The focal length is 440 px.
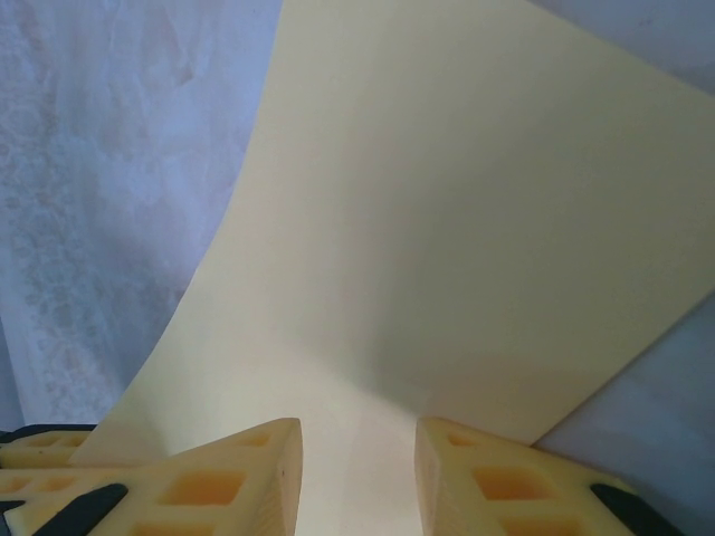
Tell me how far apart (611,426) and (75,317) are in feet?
0.952

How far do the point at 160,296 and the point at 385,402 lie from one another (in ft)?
0.369

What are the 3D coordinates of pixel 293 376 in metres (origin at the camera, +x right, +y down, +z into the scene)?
(-0.018, 0.029, 0.121)

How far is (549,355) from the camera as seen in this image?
0.071 meters

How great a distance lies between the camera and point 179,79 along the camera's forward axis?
0.429ft

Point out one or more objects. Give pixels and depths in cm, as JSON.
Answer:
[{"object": "sheet", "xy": [447, 223], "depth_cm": 7.9}]

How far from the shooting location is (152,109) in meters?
0.146

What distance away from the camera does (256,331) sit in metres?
0.129

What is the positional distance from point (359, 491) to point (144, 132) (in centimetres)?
13.6

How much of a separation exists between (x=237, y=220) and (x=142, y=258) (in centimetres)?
7.4

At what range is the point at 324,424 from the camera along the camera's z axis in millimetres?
115

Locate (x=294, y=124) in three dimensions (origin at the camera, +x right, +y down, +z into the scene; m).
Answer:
(-0.015, -0.034, 0.101)

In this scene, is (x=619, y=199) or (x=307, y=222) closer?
(x=619, y=199)

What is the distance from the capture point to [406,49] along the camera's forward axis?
7.8 centimetres

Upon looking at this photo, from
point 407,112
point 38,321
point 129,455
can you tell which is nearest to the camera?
point 407,112

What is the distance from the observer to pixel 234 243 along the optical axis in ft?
0.421

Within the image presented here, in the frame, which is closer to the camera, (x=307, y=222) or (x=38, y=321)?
(x=307, y=222)

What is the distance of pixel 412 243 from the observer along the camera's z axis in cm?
8.5
